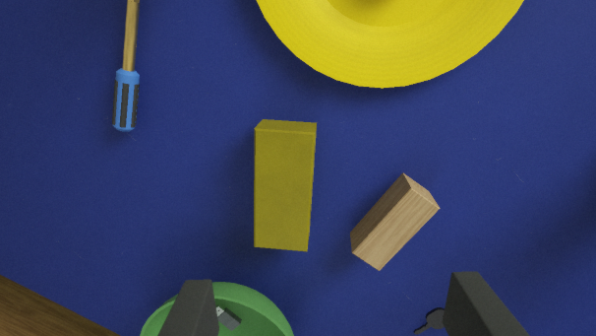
Question: Depth of the key at pixel (432, 320) from the viewer?
A. 36.3 cm
B. 16.8 cm
C. 7.7 cm
Answer: A.

Question: How much is the distance from the plug at pixel (227, 317) to the screwdriver at pixel (128, 73)?
A. 26.9 cm
B. 62.7 cm
C. 17.6 cm
D. 41.1 cm
Answer: A.

Question: How far do you reckon the key at pixel (432, 320) is from the block at pixel (284, 184)?
A. 40.9 cm
B. 22.9 cm
Answer: B.

Question: Compute the depth of the bowl at pixel (250, 322) in camera coordinates.
A. 38.7 cm
B. 22.5 cm
Answer: A.

Question: What is the distance between the camera and the screwdriver at pixel (128, 73)?
A. 44.3 cm
B. 12.5 cm
C. 19.1 cm
D. 29.1 cm
Answer: D.

Question: Report the depth value at pixel (158, 290).
A. 38.9 cm
B. 85.8 cm
C. 26.1 cm
D. 57.8 cm
Answer: A.

Question: Can you tell if the plug at pixel (227, 317) is closer to the camera than the block at pixel (284, 184)?
A. Yes
B. No
Answer: B.

